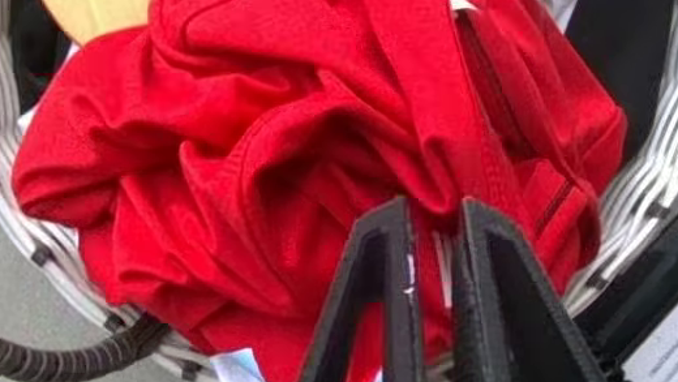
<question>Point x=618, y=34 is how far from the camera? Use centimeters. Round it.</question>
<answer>40 centimeters</answer>
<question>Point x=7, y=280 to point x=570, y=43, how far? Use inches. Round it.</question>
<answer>18 inches</answer>
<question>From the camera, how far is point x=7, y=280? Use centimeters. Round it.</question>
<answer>65 centimeters</answer>
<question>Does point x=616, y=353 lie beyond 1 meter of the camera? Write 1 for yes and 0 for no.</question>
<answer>0</answer>
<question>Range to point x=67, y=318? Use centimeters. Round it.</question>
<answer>66 centimeters</answer>
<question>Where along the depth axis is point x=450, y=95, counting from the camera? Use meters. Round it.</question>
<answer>0.25 meters</answer>
